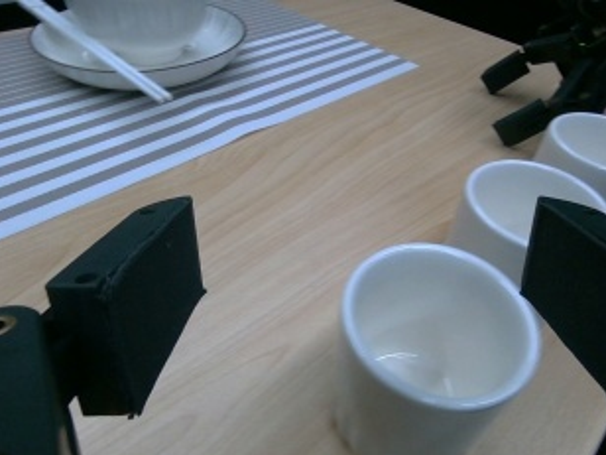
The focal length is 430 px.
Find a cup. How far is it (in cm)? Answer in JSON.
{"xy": [441, 339], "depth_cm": 18.7}
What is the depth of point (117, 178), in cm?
28.2
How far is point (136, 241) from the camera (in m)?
0.078
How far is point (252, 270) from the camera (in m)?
0.234
